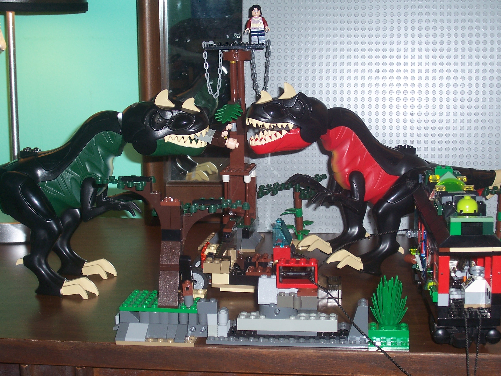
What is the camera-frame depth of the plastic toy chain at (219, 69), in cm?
104.4
